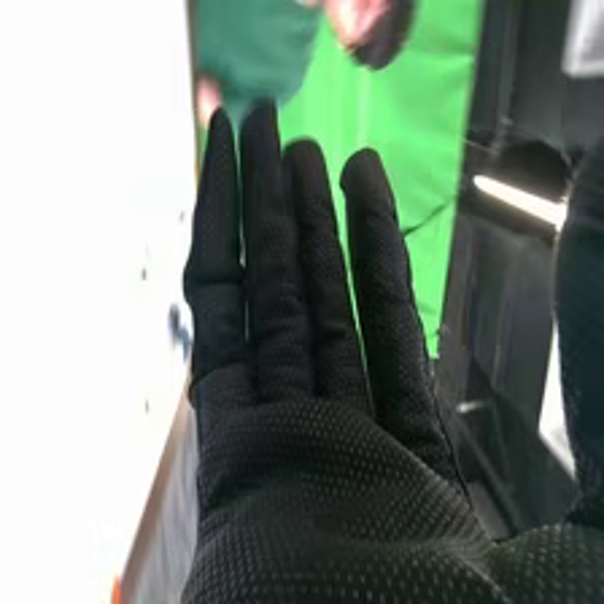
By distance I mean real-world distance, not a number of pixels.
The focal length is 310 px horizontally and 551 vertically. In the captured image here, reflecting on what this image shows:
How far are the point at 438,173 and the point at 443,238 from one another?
0.20 m

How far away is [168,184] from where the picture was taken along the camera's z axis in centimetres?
36.4

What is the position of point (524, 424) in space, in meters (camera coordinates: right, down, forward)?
(1.720, 0.551, 2.368)

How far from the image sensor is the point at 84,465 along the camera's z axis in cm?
20.2

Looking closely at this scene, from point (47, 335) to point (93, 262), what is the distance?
0.165 ft

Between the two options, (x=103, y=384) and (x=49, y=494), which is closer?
(x=49, y=494)

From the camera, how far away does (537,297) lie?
6.896ft

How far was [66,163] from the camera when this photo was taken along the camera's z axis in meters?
0.19

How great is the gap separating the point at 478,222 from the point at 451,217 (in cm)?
132.3

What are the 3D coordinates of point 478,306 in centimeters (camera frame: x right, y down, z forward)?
(152.0, 3.1, 265.5)

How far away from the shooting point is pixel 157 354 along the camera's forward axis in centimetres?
32.6

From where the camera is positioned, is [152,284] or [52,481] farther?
[152,284]

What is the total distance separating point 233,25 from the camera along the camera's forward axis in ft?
2.77

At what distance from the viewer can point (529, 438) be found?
232.9cm

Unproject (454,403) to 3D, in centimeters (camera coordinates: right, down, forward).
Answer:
(150.8, 58.8, 306.5)

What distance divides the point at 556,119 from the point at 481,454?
1.69 metres

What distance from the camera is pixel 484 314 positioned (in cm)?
259.7

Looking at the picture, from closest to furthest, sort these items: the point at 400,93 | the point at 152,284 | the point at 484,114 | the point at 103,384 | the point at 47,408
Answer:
the point at 47,408 < the point at 103,384 < the point at 152,284 < the point at 400,93 < the point at 484,114

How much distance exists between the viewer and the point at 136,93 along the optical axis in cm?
28.0

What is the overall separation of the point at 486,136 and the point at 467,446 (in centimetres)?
165.4

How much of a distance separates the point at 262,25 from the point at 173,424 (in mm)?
711

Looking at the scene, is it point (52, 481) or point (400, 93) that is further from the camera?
point (400, 93)

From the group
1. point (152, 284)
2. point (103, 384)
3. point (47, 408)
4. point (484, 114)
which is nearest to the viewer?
point (47, 408)
